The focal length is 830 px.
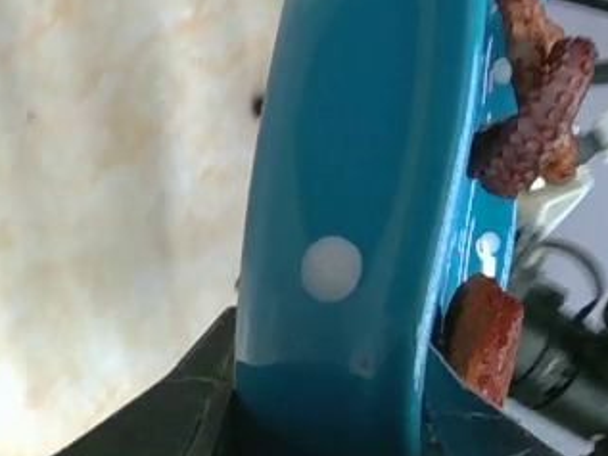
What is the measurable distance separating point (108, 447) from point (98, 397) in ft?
1.20

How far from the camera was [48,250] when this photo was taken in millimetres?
408

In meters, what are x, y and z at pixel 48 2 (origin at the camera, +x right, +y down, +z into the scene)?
(-0.126, -0.111, 0.409)

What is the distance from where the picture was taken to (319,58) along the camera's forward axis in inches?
3.90

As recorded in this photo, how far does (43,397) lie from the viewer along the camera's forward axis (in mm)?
402

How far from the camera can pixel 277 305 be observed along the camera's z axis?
0.10 meters

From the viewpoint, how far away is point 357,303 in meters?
0.10

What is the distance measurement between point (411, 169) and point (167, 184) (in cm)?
40.9

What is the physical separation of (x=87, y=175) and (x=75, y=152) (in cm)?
1.4

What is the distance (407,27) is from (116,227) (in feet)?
1.22

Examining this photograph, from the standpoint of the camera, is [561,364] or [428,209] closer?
[428,209]

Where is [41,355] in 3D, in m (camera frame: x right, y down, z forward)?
(-0.127, 0.062, 0.401)

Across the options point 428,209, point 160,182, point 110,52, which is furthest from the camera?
point 160,182

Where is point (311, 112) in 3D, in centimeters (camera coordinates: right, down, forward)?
(0.1, -1.4, 9.9)

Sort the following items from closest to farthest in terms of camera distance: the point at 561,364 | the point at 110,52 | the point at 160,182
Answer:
the point at 561,364, the point at 110,52, the point at 160,182

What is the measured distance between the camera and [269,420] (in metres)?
0.10

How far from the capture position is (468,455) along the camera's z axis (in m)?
0.08

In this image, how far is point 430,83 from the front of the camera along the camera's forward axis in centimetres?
9.4

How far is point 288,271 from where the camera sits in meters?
0.10

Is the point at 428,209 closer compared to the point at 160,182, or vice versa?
the point at 428,209

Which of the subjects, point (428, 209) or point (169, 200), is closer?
point (428, 209)

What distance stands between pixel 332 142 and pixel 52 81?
345 mm

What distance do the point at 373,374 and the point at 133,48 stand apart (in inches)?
15.81
